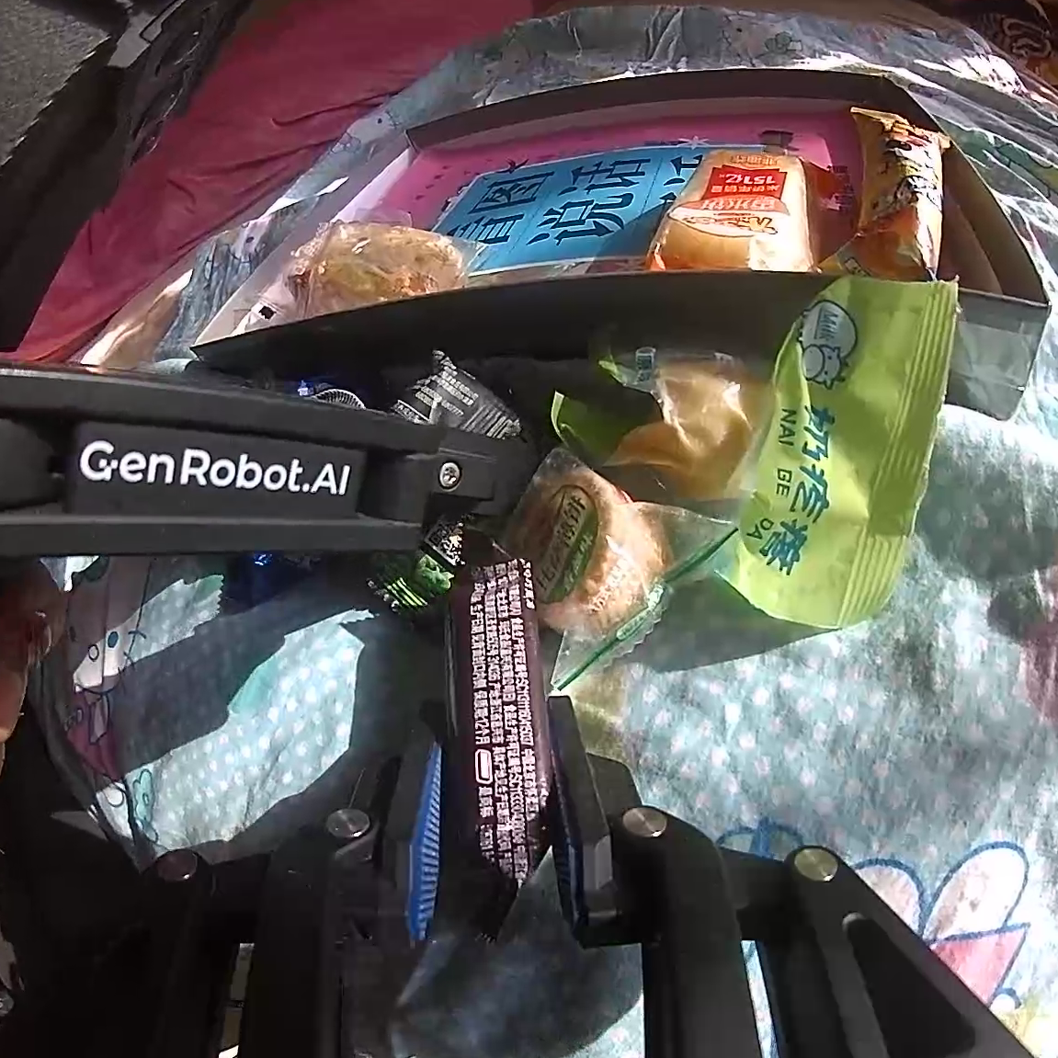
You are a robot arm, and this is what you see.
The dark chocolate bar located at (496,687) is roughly 19 mm across.
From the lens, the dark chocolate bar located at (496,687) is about 105 mm away.
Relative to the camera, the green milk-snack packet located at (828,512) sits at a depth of 98 mm.
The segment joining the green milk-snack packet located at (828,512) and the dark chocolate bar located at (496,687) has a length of 74 mm.
